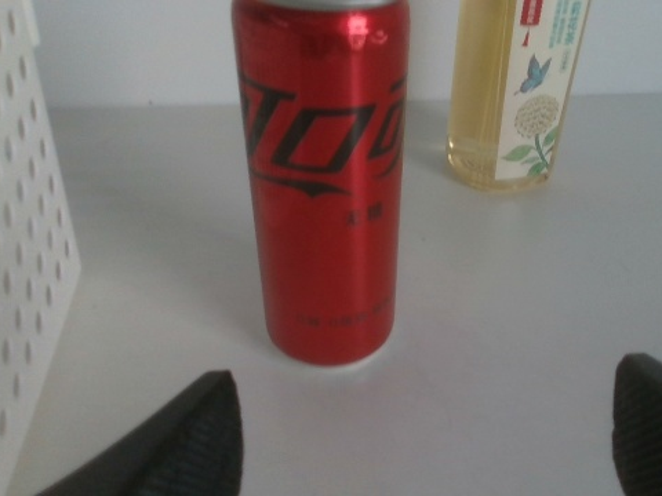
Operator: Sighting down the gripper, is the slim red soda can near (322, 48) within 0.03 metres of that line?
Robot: Nope
